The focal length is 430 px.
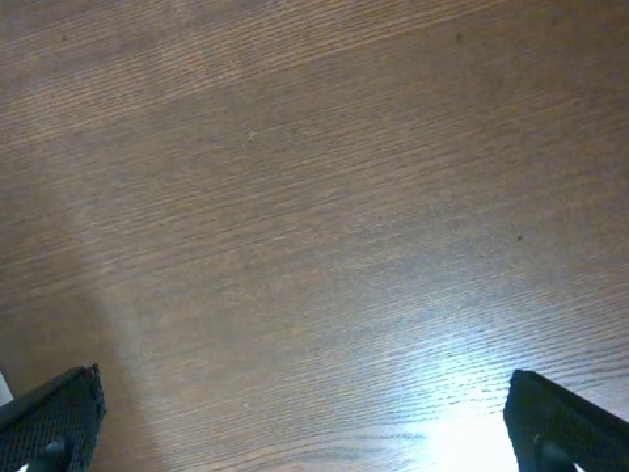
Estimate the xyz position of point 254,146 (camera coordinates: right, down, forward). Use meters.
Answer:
(-0.040, -0.059, 0.280)

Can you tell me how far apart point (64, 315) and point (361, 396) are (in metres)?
0.212

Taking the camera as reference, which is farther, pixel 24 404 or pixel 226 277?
pixel 226 277

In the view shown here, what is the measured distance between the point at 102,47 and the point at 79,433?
0.849 feet

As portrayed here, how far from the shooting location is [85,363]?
0.941 ft

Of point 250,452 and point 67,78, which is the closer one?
point 67,78

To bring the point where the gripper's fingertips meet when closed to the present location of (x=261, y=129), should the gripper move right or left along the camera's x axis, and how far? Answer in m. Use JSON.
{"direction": "left", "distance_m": 0.032}

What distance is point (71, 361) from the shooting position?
28.6cm

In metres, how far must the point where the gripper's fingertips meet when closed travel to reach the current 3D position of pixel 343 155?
0.210

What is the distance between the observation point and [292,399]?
30.0 cm

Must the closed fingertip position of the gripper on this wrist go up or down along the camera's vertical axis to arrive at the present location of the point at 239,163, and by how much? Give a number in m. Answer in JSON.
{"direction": "up", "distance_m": 0.083}

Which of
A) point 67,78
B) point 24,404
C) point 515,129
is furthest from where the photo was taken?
point 515,129

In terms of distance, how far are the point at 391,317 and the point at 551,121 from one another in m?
0.172

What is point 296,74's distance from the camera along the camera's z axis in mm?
277

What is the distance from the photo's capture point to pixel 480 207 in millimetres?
294

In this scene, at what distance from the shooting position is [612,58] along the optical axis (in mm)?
289

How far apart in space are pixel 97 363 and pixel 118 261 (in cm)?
7.4

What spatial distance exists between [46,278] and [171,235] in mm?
89

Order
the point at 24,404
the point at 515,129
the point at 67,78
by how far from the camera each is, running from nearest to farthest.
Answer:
the point at 24,404
the point at 67,78
the point at 515,129

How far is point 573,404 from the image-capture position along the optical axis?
0.076 meters

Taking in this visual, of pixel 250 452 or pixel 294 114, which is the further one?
pixel 250 452

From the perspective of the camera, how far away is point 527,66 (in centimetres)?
28.6

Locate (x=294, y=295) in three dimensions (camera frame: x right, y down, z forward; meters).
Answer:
(-0.014, 0.041, 0.292)

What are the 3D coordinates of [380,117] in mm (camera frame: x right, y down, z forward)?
(44, -79, 283)

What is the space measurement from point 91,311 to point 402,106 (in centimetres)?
25.1

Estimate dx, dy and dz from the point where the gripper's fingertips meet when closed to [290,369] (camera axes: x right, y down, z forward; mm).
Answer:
(-14, 58, 202)

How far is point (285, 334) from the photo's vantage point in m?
0.294
